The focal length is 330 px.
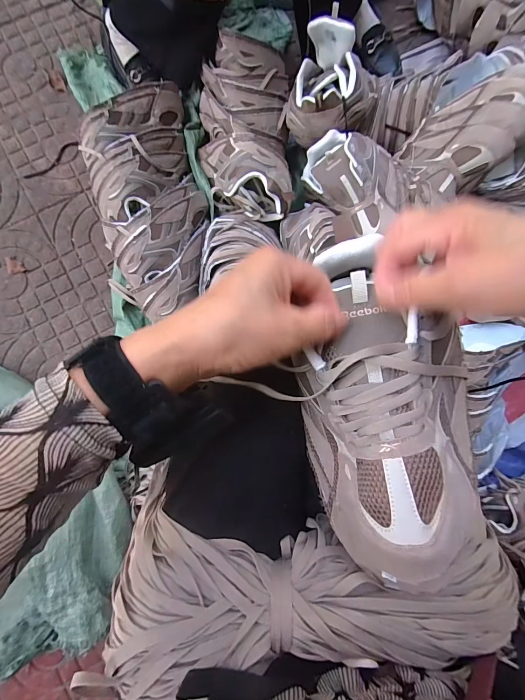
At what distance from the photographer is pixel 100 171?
639 millimetres

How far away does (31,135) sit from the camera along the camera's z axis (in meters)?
0.797

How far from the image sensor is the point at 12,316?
0.775m

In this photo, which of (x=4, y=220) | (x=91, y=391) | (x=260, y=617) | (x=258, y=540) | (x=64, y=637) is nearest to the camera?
(x=91, y=391)

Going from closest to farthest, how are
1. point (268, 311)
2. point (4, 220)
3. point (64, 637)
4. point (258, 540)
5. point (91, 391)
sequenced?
point (91, 391) → point (268, 311) → point (258, 540) → point (64, 637) → point (4, 220)

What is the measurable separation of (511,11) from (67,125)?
1.080m

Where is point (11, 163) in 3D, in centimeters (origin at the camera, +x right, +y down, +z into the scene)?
(-60.2, -44.6, 79.3)

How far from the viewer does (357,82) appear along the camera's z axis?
623mm

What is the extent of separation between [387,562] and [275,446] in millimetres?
125

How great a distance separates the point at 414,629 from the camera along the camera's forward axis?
0.783 ft

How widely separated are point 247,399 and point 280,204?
1.561 ft

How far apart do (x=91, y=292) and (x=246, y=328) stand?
0.737 meters

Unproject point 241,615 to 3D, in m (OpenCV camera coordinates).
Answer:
(-0.015, 0.191, 0.239)

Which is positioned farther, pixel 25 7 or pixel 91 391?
pixel 25 7

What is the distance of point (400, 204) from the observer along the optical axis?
2.238 feet

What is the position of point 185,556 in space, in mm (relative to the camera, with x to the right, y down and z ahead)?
(-63, 168, 270)

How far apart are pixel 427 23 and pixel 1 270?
1261mm

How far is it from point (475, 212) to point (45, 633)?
96.8cm

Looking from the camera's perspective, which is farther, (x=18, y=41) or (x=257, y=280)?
(x=18, y=41)

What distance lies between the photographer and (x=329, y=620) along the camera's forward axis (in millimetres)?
232

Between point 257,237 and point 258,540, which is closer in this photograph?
point 258,540

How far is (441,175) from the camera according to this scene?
663 millimetres

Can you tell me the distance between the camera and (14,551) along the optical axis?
16.0 cm
